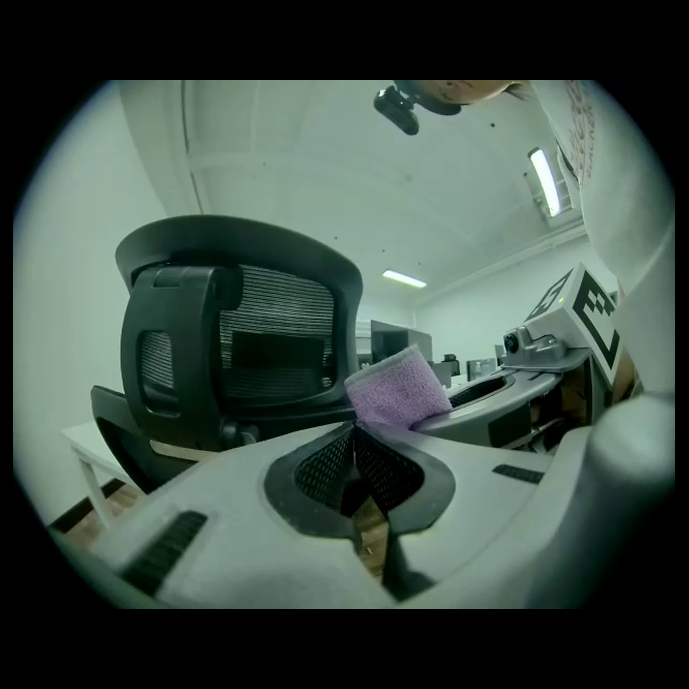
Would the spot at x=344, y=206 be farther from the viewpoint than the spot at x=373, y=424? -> yep
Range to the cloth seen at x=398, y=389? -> roughly 0.10 m
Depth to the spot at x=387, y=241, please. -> roughly 2.77 m
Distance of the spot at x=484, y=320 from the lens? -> roughly 2.81 m
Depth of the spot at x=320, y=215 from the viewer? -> roughly 2.20 m
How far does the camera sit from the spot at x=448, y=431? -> roughly 0.08 m
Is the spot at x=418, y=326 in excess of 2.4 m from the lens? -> yep
